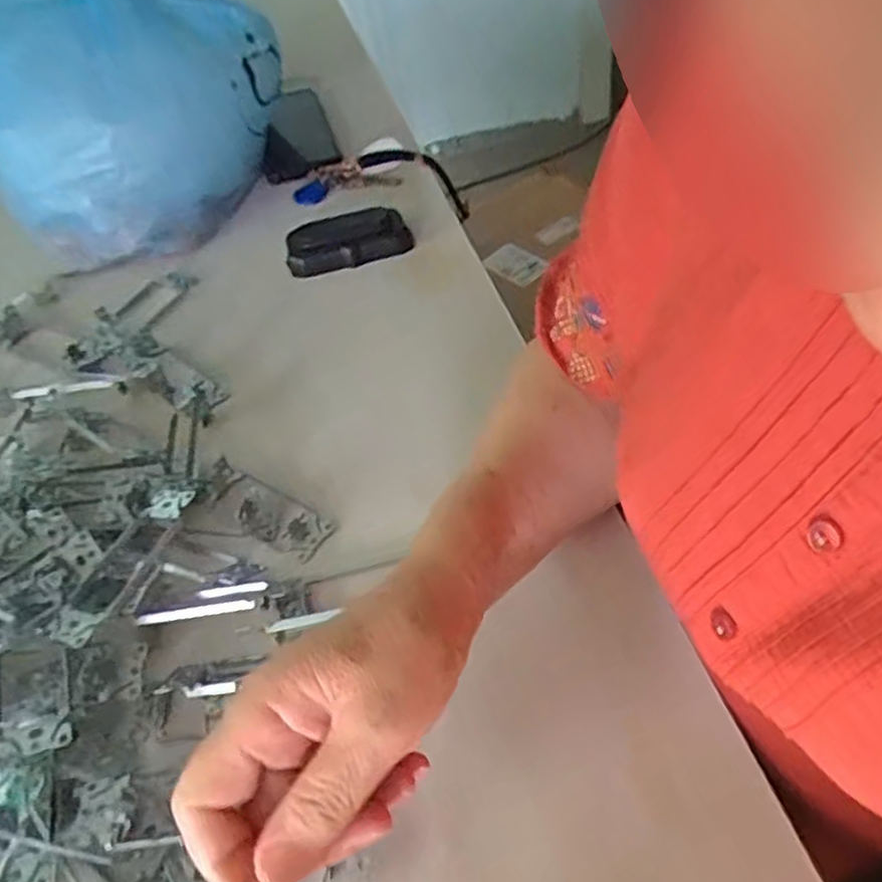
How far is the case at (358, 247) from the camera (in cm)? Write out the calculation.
Edges: (286, 256), (409, 227)
True size ≈ 11.3 cm
Size in the image = √((409 - 286)² + (256 - 227)²) = 126 px
Focal length ≈ 690 px
Depth = focal length × true size / size in the image = 690 × 11.3 / 126 = 61.9 cm
